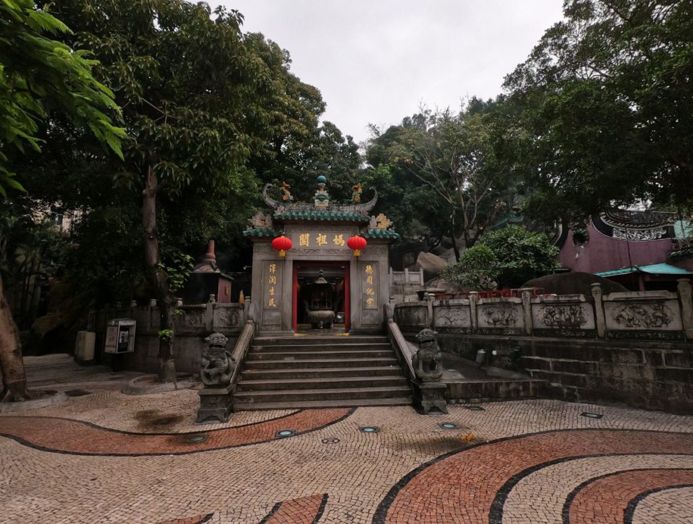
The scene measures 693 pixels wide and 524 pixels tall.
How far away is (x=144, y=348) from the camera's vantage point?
39.9ft

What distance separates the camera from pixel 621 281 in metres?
16.8

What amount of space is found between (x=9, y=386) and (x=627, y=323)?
13712 millimetres

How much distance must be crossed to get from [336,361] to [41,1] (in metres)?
11.4

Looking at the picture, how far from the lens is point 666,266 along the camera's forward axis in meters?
15.6

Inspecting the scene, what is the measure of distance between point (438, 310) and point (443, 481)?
6.67 m

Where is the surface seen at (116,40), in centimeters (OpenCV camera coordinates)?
(-571, -551, 830)

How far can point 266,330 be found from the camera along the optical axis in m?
10.4

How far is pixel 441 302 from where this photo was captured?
1027 cm

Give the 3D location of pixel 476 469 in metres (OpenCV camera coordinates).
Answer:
(1.65, 2.64, 4.24)

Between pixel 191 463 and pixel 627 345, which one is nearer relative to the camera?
pixel 191 463

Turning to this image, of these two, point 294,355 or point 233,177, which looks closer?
point 294,355

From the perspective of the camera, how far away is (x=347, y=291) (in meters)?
11.3

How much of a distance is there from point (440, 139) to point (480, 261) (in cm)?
1203

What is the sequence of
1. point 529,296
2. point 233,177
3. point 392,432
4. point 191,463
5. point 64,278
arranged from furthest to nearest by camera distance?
point 64,278, point 233,177, point 529,296, point 392,432, point 191,463

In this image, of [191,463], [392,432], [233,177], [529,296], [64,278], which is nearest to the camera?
[191,463]

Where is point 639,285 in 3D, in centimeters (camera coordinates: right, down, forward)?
(1365, 109, 1553)

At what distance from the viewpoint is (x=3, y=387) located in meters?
7.88

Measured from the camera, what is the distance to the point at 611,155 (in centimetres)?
676

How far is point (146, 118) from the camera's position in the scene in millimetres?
8320

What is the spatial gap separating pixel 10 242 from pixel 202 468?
26352 millimetres

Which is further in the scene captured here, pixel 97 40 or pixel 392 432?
pixel 97 40

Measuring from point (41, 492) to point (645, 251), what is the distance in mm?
23183
